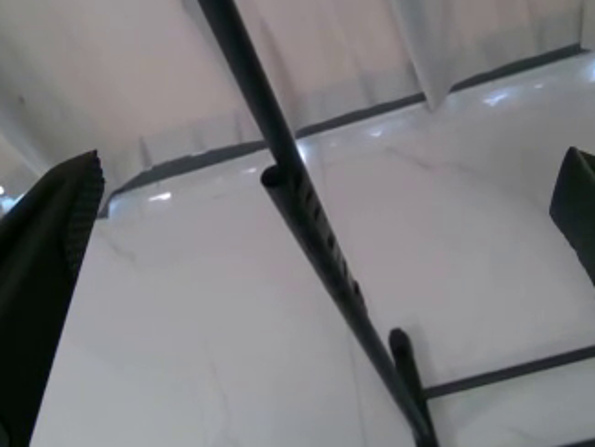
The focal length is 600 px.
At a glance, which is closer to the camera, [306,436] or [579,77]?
[306,436]

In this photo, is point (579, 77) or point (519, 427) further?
point (579, 77)

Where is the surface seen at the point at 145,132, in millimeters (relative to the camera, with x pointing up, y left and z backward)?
(234, 390, -1511)

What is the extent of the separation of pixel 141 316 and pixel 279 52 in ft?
2.249

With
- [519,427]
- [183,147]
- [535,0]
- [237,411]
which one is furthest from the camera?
[183,147]

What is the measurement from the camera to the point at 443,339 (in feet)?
3.725

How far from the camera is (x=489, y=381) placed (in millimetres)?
1064

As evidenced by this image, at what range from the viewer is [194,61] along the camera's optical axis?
4.391 feet

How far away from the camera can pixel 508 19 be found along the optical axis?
1.357m

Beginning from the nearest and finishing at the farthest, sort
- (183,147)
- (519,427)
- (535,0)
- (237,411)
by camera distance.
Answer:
(519,427)
(237,411)
(535,0)
(183,147)

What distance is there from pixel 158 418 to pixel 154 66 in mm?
763

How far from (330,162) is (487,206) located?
1.286 ft

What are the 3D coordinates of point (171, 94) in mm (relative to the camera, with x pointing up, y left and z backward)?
(311, 304, -1411)

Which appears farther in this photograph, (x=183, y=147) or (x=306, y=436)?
(x=183, y=147)

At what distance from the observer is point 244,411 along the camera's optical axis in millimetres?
1172

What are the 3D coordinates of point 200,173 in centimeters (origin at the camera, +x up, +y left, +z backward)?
(13.4, 25.5, -156.0)

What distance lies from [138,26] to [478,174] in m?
0.808

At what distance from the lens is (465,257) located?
47.81 inches

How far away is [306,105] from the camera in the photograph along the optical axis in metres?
1.482

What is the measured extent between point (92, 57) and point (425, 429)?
1.018 metres

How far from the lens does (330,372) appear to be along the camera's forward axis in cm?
116.5

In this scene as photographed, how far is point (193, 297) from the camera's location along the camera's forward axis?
1.357m

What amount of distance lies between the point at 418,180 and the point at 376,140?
0.557 feet
